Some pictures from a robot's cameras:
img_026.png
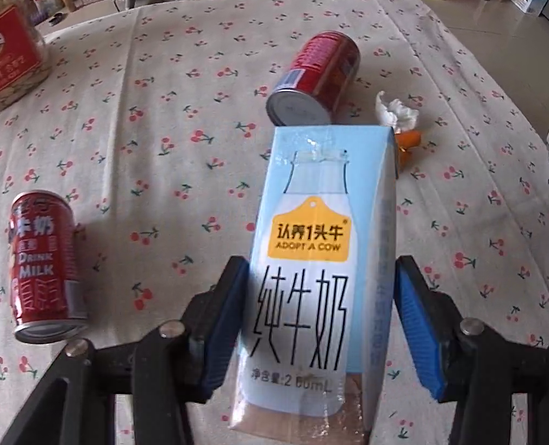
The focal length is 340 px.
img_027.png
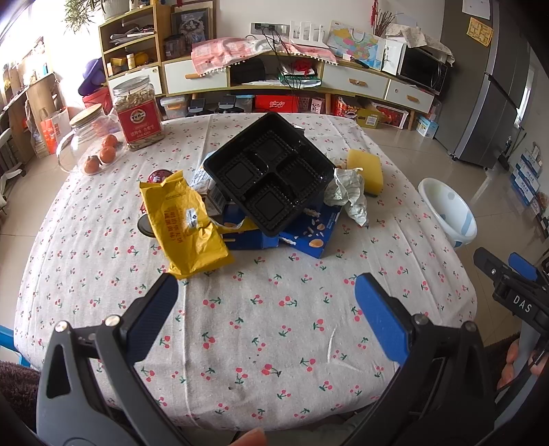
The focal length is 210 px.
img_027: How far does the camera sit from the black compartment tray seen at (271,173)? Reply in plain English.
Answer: 9.4 in or so.
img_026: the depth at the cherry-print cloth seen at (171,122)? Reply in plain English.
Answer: 10.1 in.
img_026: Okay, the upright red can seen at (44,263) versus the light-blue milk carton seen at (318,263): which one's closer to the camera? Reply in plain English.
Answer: The light-blue milk carton is the nearer one.
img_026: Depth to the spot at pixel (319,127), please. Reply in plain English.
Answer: The spot at pixel (319,127) sits about 4.8 in away.
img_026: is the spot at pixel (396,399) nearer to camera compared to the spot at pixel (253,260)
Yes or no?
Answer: No
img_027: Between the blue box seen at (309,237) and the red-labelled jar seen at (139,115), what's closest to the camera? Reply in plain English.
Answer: The blue box is closer to the camera.
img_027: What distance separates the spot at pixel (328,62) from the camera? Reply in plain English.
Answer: It's about 37.4 in away.
